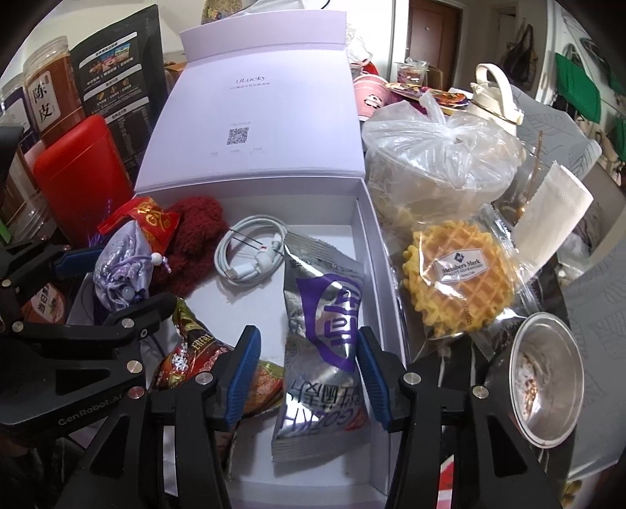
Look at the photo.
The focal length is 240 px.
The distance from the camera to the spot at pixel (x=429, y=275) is 150 mm.
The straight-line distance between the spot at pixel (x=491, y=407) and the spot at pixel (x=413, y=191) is 151 mm.
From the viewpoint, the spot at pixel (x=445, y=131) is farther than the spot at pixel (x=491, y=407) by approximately 105 mm.
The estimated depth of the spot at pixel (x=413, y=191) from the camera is 161 mm.
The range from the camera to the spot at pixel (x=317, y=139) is 187 mm.
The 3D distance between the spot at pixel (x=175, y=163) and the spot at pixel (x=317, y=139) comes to 135 mm.
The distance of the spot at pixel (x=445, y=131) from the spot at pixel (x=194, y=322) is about 241 mm.
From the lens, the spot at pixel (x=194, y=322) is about 134 mm away.
